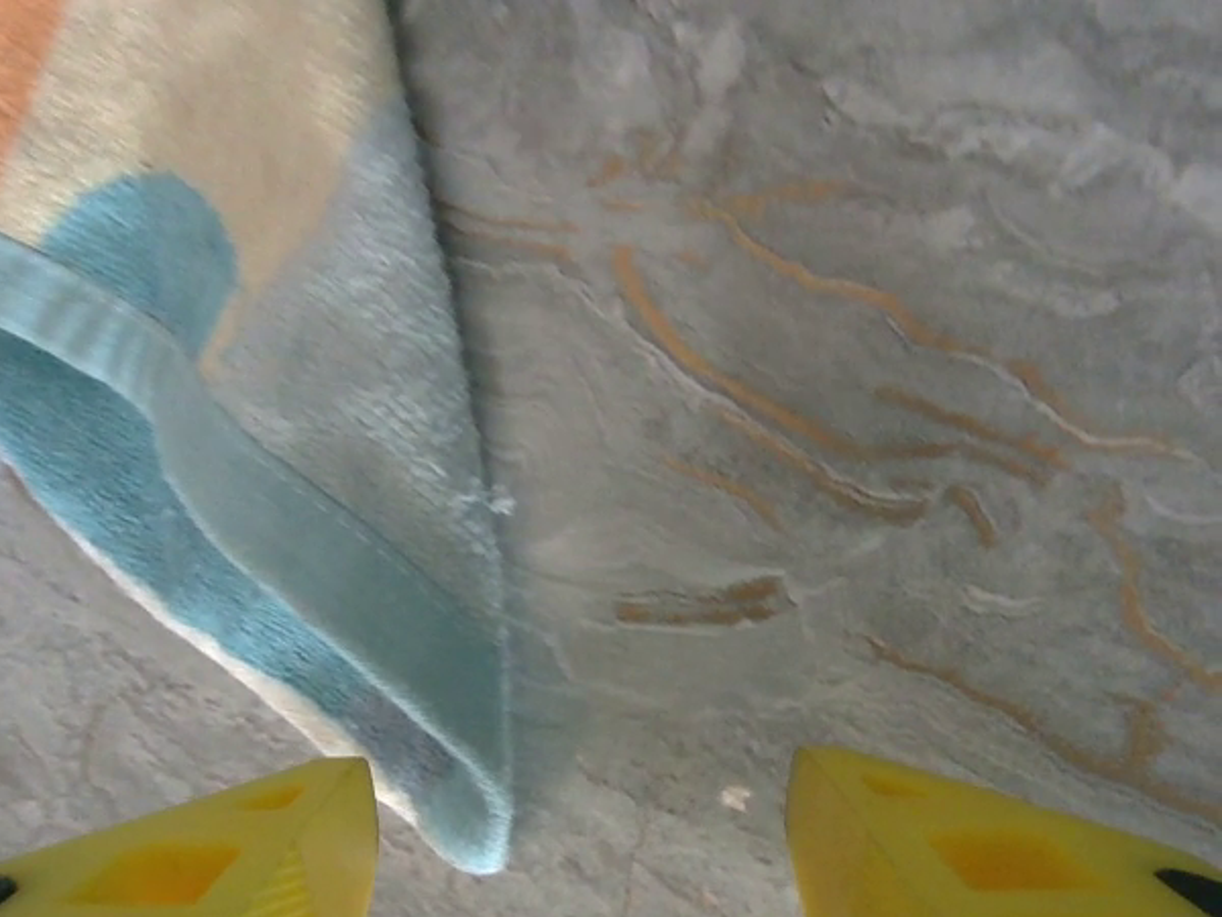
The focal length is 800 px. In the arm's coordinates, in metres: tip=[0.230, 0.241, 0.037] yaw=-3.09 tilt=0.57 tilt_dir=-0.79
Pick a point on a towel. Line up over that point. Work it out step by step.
Towel: at (188, 306)
Where the gripper would land: (639, 734)
Error right in the picture ≈ -0.068 m
Error up in the picture ≈ 0.065 m
Picture right, in the arm's axes = (cos(yaw), sin(yaw)) = (cos(-3.09), sin(-3.09)) = (-0.999, -0.052)
Picture up, in the arm's axes = (-sin(yaw), cos(yaw)) = (0.052, -0.999)
Move = error right · picture right + error up · picture up = -0.068 · (-0.999, -0.052) + 0.065 · (0.052, -0.999) = (0.071, -0.061) m
New position = tip + move = (0.230, 0.241) + (0.071, -0.061) = (0.301, 0.180) m
Distance to move = √(0.071² + (-0.061)²) = 0.094 m
Already lined up (within 0.02 m)? 0.094 ≥ 0.02, so no
